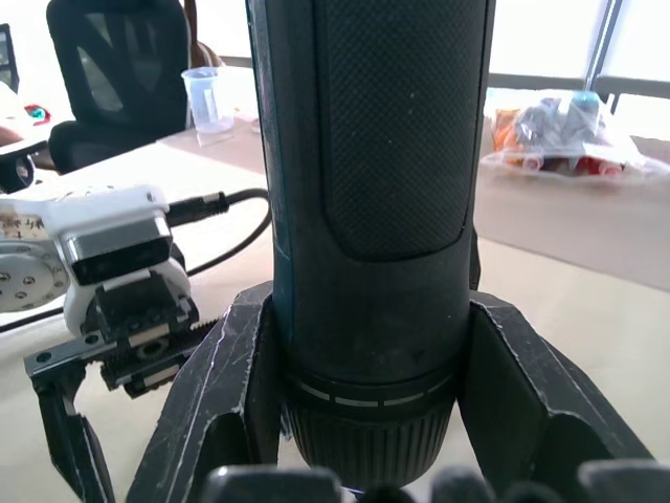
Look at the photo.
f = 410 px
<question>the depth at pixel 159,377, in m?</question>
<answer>0.216</answer>
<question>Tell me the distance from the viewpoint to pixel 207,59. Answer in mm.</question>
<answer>1137</answer>
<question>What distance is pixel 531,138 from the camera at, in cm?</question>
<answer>49.3</answer>
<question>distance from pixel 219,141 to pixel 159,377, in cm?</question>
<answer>54.8</answer>
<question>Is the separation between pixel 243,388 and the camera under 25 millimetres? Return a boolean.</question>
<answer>False</answer>
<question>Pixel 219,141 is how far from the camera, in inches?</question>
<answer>27.3</answer>
